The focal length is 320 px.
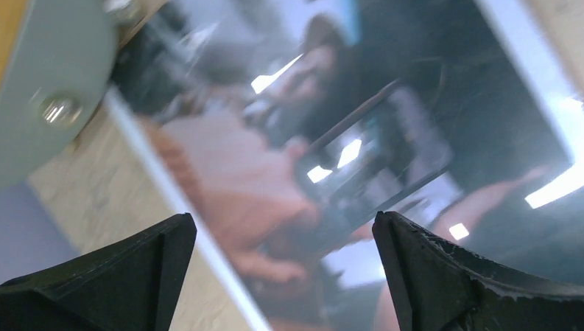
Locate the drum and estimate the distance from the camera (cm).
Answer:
(45, 82), 21.6 cm

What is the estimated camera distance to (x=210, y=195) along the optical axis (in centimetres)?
28.0

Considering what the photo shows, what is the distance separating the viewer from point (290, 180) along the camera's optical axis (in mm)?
250

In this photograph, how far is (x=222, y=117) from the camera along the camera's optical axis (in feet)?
0.846

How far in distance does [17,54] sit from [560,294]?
262mm

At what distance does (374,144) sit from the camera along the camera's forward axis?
0.726 ft

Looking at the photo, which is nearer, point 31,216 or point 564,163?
point 564,163

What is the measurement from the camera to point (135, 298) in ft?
0.329

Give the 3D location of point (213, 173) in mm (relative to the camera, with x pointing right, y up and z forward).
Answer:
(-67, -7, 273)

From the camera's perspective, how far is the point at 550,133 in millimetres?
184

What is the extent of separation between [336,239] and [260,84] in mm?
133

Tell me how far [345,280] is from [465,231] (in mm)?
98

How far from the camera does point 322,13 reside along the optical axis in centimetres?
21.3

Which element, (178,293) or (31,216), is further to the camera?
(31,216)

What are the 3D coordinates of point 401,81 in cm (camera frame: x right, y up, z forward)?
(7.2, 5.5, 20.6)

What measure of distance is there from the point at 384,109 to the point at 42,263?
398mm

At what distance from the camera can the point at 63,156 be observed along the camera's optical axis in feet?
1.090

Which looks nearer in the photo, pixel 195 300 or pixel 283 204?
pixel 283 204
